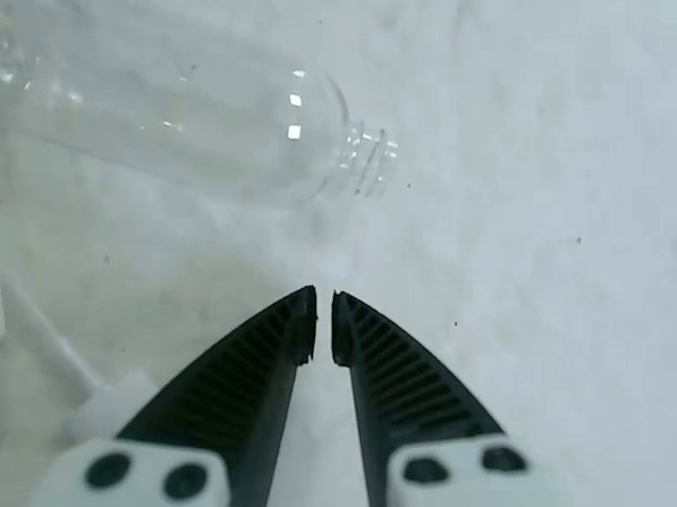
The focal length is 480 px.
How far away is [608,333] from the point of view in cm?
16.5

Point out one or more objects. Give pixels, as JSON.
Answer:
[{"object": "uncapped clear bottle", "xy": [201, 116]}]

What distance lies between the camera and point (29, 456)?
13.6 centimetres

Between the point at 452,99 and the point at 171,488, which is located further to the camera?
the point at 452,99

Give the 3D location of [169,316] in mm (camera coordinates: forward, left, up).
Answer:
(147, 54, -19)

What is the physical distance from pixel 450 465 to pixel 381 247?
0.090 metres

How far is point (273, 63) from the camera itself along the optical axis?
0.164 metres

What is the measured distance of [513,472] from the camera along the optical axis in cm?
7.5

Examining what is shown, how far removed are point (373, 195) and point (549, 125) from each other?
0.235 ft

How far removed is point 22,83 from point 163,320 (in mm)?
88

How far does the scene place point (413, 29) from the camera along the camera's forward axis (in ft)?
0.573

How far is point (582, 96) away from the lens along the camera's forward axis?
0.178 meters

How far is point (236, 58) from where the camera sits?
0.532 ft

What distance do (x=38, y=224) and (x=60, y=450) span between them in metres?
0.067

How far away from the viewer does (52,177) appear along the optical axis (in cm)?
14.9

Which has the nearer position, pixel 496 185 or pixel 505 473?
pixel 505 473

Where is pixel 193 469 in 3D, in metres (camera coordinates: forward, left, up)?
(0.074, 0.024, -0.033)
